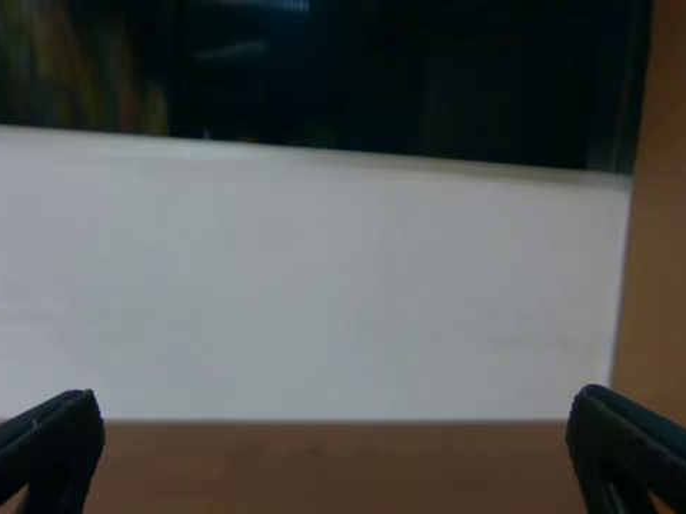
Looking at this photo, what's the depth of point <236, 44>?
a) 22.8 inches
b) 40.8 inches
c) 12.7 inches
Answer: a
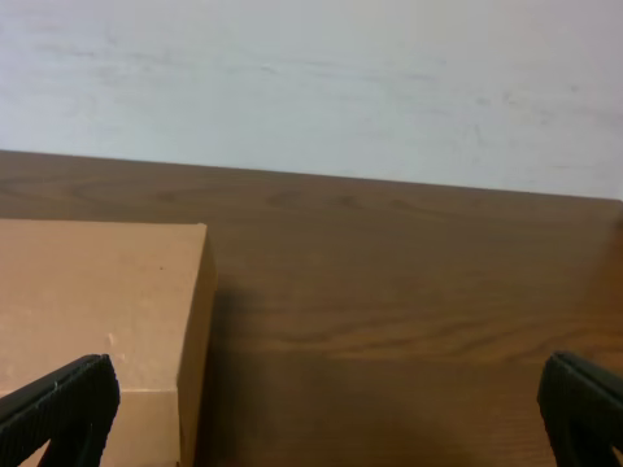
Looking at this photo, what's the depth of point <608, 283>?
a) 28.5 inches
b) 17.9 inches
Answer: b
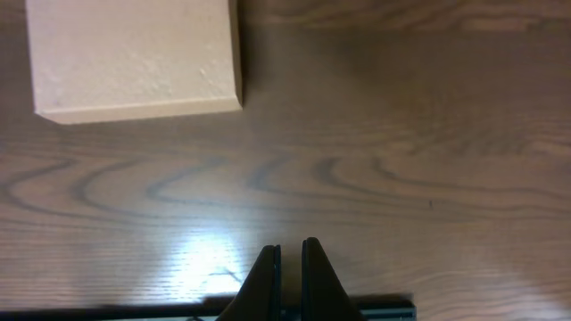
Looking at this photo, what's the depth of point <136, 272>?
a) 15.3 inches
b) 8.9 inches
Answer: a
